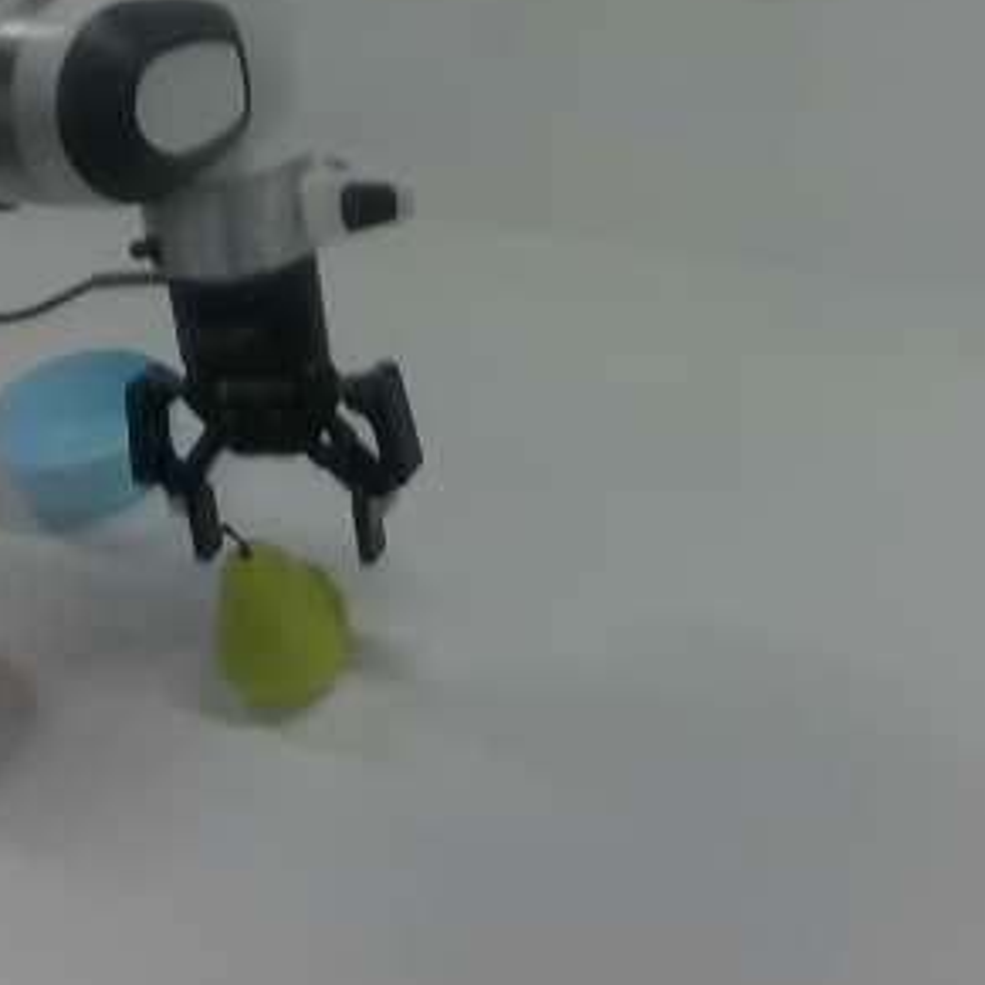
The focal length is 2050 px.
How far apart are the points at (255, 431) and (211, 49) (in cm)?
21.9
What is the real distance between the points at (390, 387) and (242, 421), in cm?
7.9
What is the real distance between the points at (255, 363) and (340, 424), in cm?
7.1
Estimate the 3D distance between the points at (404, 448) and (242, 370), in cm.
9.5
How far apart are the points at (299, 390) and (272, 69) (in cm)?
16.3
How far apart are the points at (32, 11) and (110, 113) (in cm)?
5.9
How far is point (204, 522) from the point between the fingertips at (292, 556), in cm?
4.9
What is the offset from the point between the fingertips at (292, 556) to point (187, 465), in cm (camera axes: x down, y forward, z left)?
-4.8, -1.7, 5.2
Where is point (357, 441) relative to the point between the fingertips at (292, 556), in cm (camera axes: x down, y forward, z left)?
-6.1, -2.6, -3.5
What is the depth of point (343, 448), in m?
1.02
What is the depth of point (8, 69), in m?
0.86
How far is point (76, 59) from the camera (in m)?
0.85
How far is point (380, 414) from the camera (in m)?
1.00
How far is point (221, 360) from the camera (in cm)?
98.8
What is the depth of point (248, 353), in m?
0.99
